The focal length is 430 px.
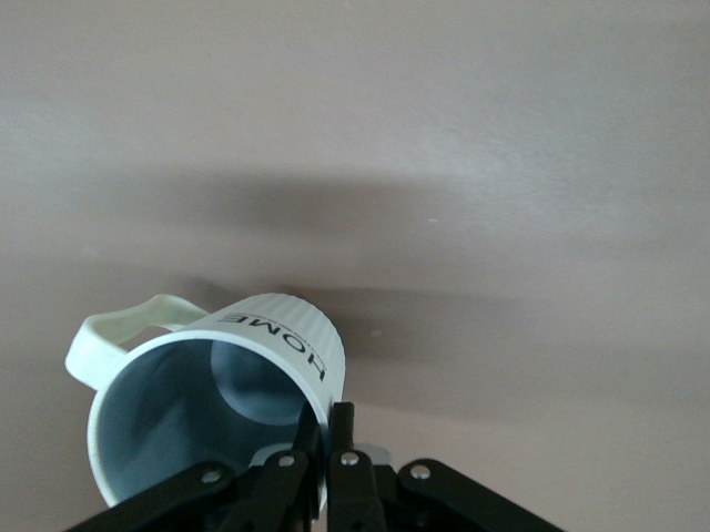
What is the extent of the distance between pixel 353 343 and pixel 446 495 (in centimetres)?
17.6

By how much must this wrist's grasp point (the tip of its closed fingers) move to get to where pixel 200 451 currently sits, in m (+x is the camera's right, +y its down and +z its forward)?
(-0.057, 0.019, 0.019)

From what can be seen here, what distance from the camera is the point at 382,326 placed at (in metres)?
0.270

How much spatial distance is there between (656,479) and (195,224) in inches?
13.14

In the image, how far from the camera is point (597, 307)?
0.835 feet

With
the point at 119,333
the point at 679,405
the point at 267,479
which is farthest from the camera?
the point at 679,405

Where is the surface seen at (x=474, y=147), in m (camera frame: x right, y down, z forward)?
(0.067, -0.069, 0.245)

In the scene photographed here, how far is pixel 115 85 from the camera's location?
10.16 inches

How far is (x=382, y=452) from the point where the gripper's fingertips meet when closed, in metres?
0.098

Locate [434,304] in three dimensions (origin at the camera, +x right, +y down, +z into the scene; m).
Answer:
(0.047, 0.022, 0.264)

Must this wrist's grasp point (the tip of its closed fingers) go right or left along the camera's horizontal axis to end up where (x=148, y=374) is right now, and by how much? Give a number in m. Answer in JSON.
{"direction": "left", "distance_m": 0.069}

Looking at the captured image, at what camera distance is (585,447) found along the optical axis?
27.1cm

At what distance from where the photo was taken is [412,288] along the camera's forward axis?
0.864 feet

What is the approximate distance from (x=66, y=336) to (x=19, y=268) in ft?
0.179

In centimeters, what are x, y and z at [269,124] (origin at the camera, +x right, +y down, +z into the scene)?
(-5.2, -8.5, 25.4)

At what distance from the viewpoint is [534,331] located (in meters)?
0.261

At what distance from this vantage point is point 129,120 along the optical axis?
0.261 metres

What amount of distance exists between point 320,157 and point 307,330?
4.58 inches

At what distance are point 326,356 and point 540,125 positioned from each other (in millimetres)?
175

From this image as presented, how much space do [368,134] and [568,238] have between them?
0.131 meters

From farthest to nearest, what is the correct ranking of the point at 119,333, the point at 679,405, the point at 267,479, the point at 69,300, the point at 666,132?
the point at 69,300, the point at 679,405, the point at 666,132, the point at 119,333, the point at 267,479

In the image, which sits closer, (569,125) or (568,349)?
(569,125)

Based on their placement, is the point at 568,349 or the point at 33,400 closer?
the point at 568,349

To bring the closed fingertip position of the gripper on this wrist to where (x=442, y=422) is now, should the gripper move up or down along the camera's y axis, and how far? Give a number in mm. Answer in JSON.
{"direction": "down", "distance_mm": 41}

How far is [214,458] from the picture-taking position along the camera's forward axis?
188mm

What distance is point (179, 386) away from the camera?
18.7 centimetres
